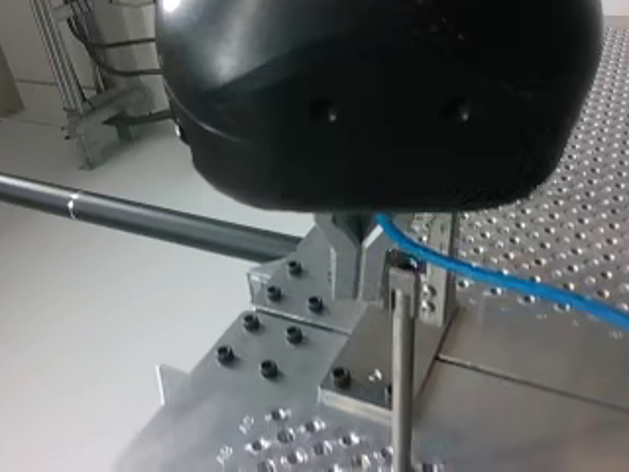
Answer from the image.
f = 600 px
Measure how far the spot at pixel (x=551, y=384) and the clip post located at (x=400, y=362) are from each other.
About 12.8 cm.
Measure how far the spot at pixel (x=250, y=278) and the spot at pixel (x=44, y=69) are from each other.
About 235.8 cm.
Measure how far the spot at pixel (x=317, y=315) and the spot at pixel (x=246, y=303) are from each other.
About 112.6 cm.
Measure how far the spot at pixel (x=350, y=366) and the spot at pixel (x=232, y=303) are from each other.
About 118.0 cm.
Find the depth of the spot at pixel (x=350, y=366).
About 32.8 cm.
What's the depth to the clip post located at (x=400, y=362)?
About 22.9 cm.
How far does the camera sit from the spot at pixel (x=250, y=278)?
About 44.6 cm.
